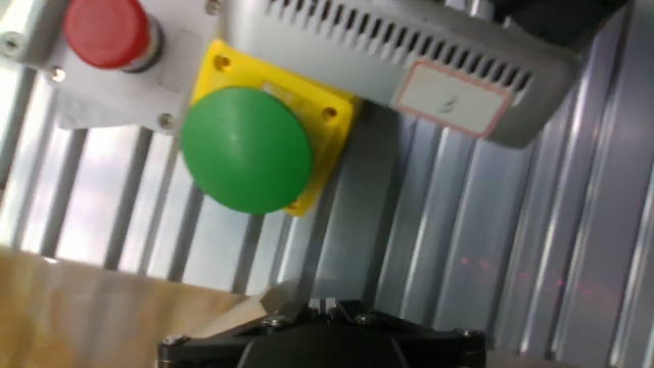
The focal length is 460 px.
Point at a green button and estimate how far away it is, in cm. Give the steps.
Pixel: (246, 147)
Edge pixels: (220, 90), (272, 211)
Apparent size = √((272 − 220)² + (211 − 90)²) = 132 px
Actual size ≈ 5.8 cm
Depth = focal length × actual size ÷ apparent size = 460 × 5.8 ÷ 132 = 20.2 cm
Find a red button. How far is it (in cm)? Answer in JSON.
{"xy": [105, 24], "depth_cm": 21.8}
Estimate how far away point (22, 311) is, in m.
0.284
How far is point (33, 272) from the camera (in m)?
0.285
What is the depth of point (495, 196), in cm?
29.5
